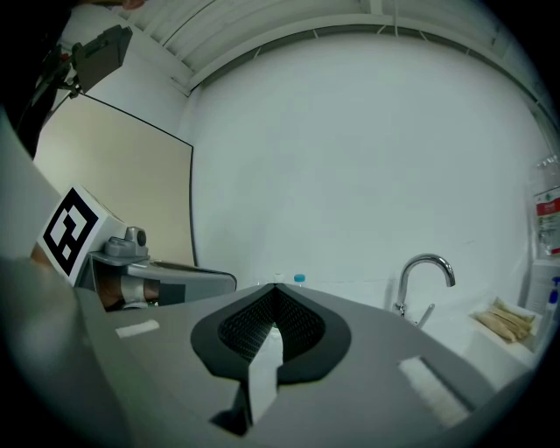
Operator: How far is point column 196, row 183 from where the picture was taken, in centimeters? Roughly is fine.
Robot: About 74 cm.
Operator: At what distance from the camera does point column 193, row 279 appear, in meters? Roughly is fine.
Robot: About 0.10 m.
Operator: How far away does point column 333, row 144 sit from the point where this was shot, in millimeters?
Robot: About 435 mm.
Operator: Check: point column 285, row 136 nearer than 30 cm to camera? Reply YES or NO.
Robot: NO.
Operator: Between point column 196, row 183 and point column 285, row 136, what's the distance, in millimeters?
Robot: About 610 mm.
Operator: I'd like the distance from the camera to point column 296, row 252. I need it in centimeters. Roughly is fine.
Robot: About 46 cm.
